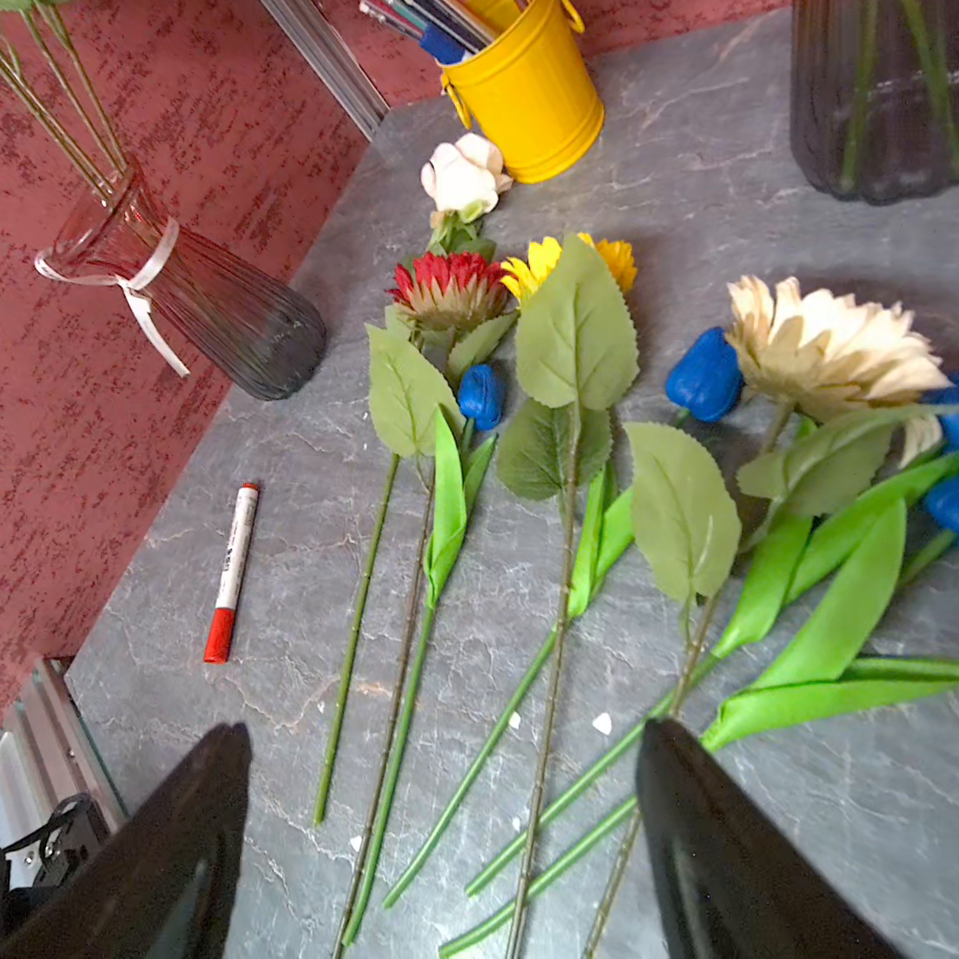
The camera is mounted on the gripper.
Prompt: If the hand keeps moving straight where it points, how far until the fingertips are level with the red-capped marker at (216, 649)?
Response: 0.271 m.

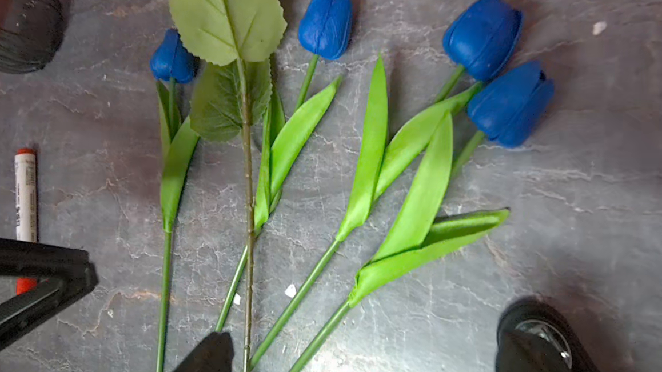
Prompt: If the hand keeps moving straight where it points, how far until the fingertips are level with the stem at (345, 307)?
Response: 0.107 m.

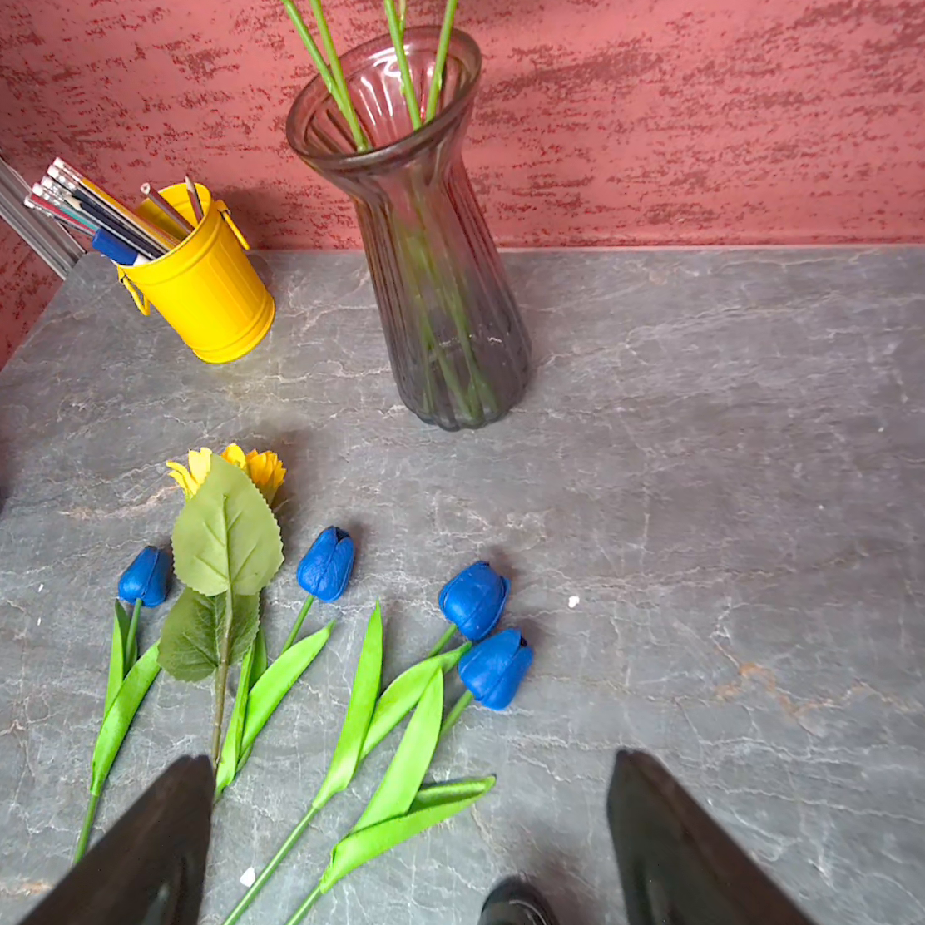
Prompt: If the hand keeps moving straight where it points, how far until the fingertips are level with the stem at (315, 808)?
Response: 0.143 m.

